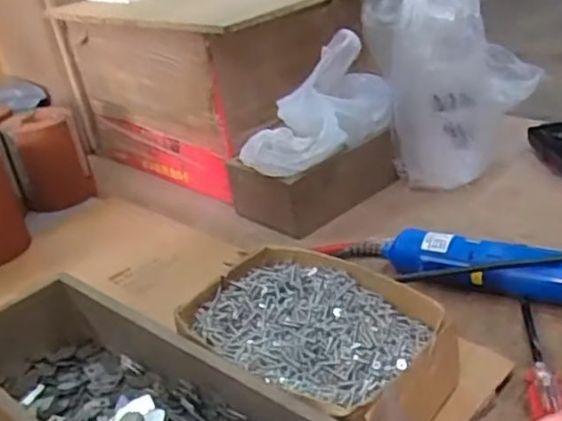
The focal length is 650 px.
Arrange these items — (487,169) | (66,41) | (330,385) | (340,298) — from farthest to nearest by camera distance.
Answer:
1. (66,41)
2. (487,169)
3. (340,298)
4. (330,385)

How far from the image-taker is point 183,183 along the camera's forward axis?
2.542ft

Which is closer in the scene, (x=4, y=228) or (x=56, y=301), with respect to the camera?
(x=56, y=301)

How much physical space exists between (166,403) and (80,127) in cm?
57.3

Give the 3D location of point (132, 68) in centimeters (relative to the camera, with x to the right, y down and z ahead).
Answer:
(-16.5, -15.9, 74.5)

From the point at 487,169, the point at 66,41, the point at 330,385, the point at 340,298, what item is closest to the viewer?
the point at 330,385

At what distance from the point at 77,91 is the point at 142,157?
0.459 feet

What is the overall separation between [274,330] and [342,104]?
27.3 cm

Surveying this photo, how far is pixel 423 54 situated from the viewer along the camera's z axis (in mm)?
582

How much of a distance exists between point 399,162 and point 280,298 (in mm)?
275

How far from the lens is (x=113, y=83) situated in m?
0.800

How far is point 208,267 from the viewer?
1.941 ft

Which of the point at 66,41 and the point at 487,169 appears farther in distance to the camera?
the point at 66,41

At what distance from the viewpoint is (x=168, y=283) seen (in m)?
0.590

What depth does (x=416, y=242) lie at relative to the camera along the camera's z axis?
0.535m

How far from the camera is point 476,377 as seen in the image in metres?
0.420

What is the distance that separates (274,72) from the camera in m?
0.679

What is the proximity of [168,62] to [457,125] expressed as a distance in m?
0.299

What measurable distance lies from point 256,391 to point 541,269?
248 millimetres

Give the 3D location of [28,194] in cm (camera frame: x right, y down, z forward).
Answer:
(-28.0, -1.8, 74.8)

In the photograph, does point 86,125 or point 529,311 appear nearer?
point 529,311

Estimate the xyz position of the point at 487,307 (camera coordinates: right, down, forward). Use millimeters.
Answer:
(159, 75, 494)

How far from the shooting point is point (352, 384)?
1.279ft
